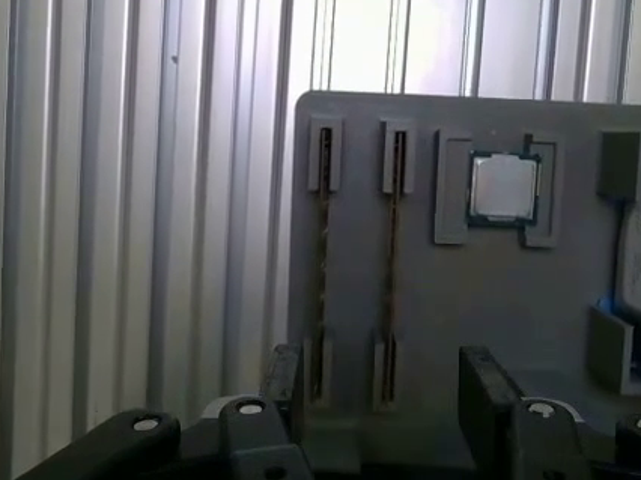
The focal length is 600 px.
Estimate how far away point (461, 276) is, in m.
0.311
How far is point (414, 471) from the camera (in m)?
0.294
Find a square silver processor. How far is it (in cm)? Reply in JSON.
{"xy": [504, 178], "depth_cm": 29.6}
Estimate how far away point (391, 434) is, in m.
0.315
